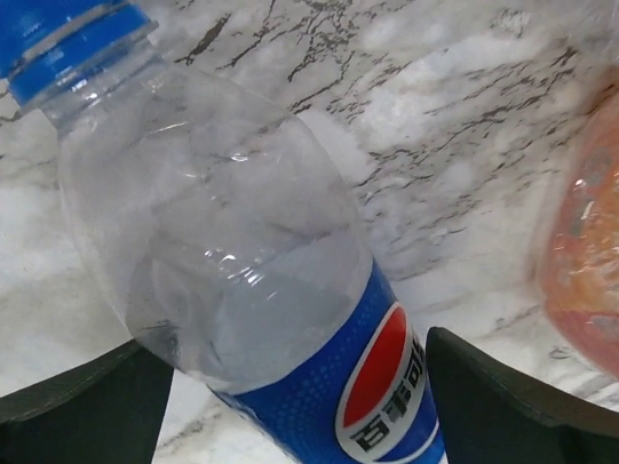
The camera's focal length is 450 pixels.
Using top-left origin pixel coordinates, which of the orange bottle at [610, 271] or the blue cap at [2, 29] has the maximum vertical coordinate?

the orange bottle

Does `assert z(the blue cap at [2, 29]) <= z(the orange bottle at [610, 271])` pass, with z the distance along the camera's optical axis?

yes

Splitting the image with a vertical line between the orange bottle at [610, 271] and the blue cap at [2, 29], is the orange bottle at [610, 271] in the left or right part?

right

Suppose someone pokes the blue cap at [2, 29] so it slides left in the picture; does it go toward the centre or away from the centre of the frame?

away from the centre

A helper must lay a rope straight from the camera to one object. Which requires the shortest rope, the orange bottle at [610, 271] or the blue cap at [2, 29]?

the blue cap

